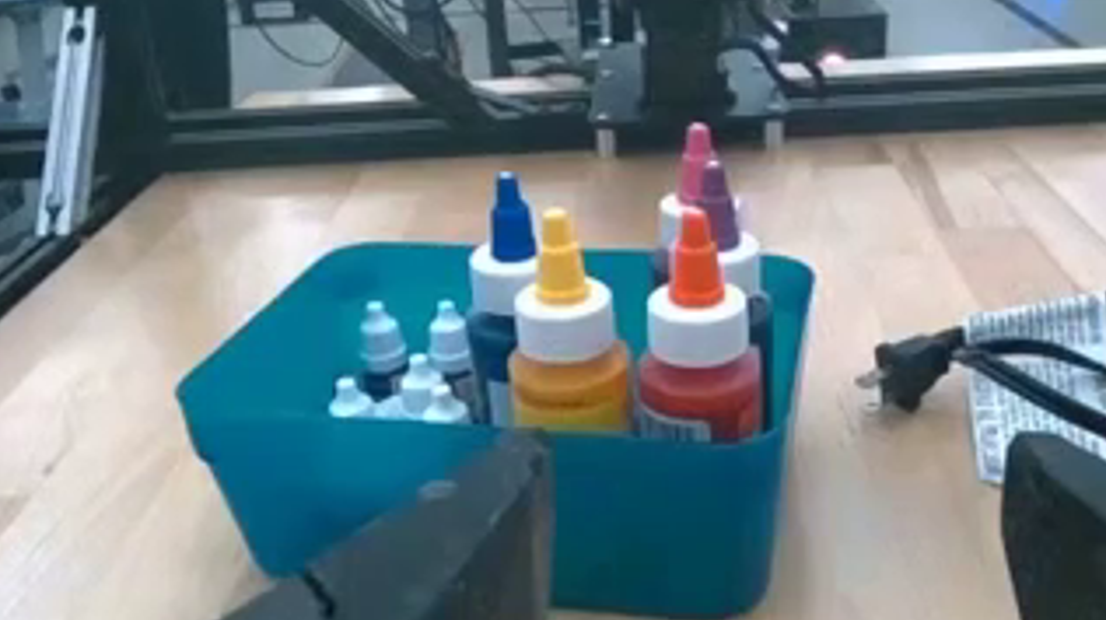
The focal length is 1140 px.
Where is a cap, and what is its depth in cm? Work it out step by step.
Pixel: (565, 310)
Edge pixels: (548, 212), (571, 361)
Span in the image = √((571 - 548)² + (361 - 212)²) = 151 px
Physical span ≈ 4.1 cm
Depth = focal length · physical span / span in the image = 1140 · 4.1 / 151 = 31.0 cm
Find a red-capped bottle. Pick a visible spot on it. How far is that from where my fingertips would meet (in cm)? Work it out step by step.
Where the fingertips would meet: pixel (786, 523), depth ≈ 10.9 cm
Red-capped bottle: pixel (705, 362), depth ≈ 29.5 cm
Forward = object depth - fingertip depth = 29.5 - 10.9 = 18.6 cm
Right of the fingertips ≈ -0.3 cm
Down from the fingertips ≈ -1.0 cm
Straight-line distance = √(forward² + right² + down²) = √(18.6² + (-0.3)² + (-1.0)²) = 18.6 cm
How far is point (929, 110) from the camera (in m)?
0.745
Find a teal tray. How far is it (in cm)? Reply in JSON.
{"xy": [663, 506], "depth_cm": 29.9}
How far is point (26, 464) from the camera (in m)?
0.430
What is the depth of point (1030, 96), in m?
0.750
